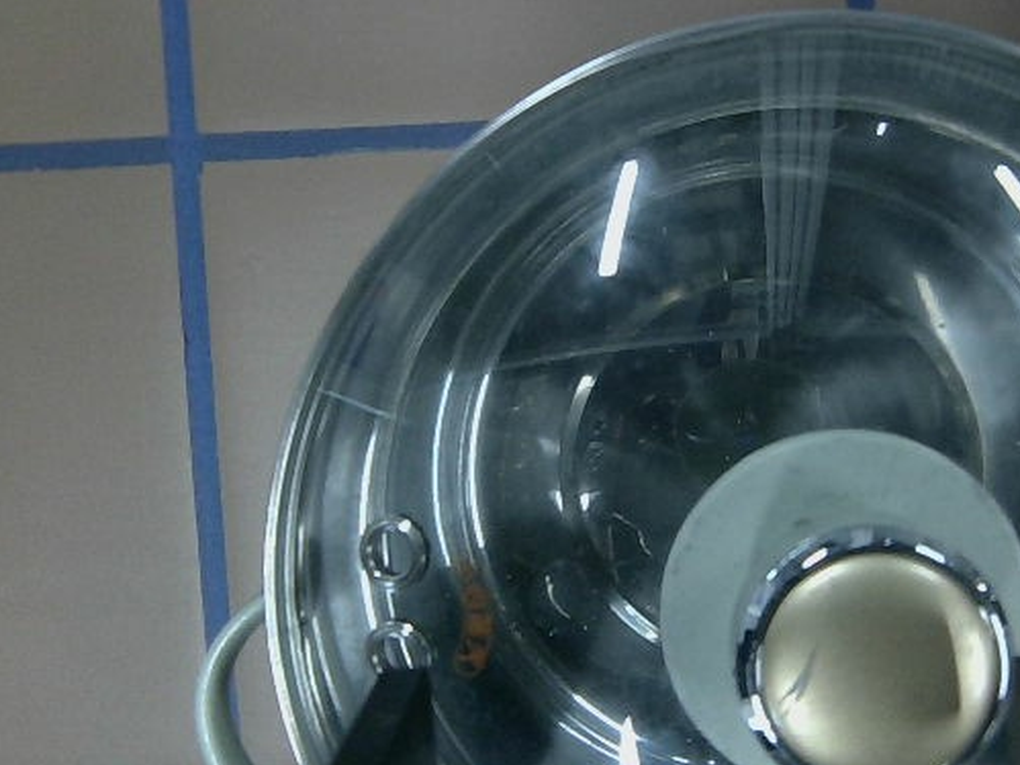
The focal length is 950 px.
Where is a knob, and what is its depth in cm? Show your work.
Position in the image: (873, 669)
Endpoints: (783, 599), (976, 744)
Size in the image = √((976 − 783)² + (744 − 599)²) = 241 px
Real size ≈ 3.7 cm
Distance = focal length × real size ÷ size in the image = 950 × 3.7 ÷ 241 = 14.6 cm
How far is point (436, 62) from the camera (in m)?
0.336
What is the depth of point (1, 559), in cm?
35.3
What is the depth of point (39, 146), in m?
0.341
